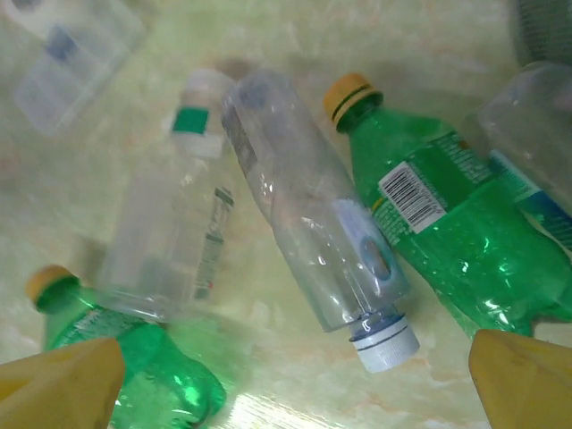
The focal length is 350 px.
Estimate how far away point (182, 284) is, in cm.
19.2
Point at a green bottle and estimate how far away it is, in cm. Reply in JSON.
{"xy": [501, 276], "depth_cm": 15.1}
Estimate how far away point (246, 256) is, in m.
0.245
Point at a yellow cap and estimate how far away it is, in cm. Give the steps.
Location: (352, 88)
Endpoints: (325, 111), (367, 79)
Size in pixels = sqrt((367 - 325)**2 + (111 - 79)**2) = 53 px
Real size ~ 2.8 cm
Depth = focal length * real size / size in pixels = 350 * 2.8 / 53 = 18.5 cm
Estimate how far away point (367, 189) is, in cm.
18.2
